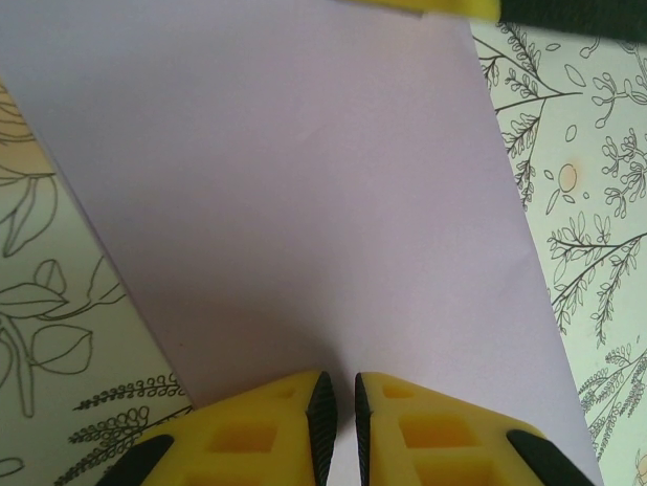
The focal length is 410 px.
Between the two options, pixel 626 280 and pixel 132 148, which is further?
pixel 626 280

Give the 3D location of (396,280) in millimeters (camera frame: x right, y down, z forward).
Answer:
(18, 9, 99)

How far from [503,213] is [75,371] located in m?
0.107

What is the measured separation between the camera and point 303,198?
0.086 meters

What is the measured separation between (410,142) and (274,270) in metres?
0.045

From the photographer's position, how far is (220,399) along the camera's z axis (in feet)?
0.271

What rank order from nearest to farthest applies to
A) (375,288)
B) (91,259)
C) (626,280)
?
(91,259)
(375,288)
(626,280)

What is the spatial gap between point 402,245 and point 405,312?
0.66 inches

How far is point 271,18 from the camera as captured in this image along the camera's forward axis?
79mm

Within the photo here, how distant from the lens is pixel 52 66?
0.214 feet

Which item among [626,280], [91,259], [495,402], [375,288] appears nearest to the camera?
[91,259]

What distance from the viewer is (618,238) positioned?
142 millimetres

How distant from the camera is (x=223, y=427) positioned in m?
0.069

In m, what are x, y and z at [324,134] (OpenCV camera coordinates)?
(0.000, -0.023, 0.086)

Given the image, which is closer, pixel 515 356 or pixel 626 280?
pixel 515 356

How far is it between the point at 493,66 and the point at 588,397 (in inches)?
4.71

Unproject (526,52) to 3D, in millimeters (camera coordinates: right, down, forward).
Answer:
(57, -53, 112)

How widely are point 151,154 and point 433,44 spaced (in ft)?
0.230

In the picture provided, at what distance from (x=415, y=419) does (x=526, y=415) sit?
0.264 feet

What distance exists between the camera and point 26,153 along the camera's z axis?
6.5 cm

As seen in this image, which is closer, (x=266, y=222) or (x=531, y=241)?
(x=266, y=222)

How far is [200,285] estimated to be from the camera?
7.8cm

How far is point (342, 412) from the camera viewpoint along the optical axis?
9.6 cm
